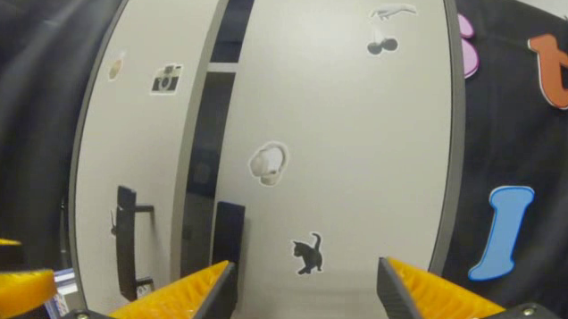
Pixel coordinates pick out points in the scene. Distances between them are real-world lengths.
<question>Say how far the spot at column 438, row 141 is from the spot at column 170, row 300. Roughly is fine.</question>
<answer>Approx. 30 centimetres.</answer>
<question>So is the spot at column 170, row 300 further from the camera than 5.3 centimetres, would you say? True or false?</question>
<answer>True.</answer>
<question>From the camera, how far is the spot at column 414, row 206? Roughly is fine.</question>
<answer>Approx. 28 centimetres.</answer>
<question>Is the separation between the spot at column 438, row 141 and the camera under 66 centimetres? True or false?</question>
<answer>True.</answer>
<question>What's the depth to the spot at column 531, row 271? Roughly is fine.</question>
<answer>Approx. 57 centimetres.</answer>
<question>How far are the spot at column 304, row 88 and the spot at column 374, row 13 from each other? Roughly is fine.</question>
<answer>Approx. 14 centimetres.</answer>
